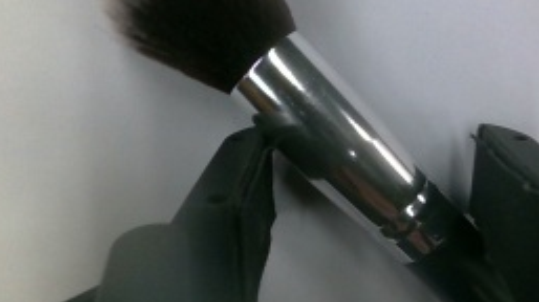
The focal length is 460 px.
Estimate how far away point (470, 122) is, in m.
0.10
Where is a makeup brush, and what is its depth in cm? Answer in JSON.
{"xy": [198, 11], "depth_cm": 7.8}
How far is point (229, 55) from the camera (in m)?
0.08
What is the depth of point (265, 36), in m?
0.08
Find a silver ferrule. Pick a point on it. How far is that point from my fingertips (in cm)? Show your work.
Where the fingertips would meet: pixel (368, 158), depth ≈ 11.2 cm
Silver ferrule: pixel (326, 133), depth ≈ 7.8 cm
Ahead = object depth - fingertip depth = 7.8 - 11.2 = -3.4 cm
Right of the fingertips ≈ -1.0 cm
Down from the fingertips ≈ -0.6 cm
Distance = √(ahead² + right² + down²) = √((-3.4)² + (-1.0)² + (-0.6)²) = 3.6 cm
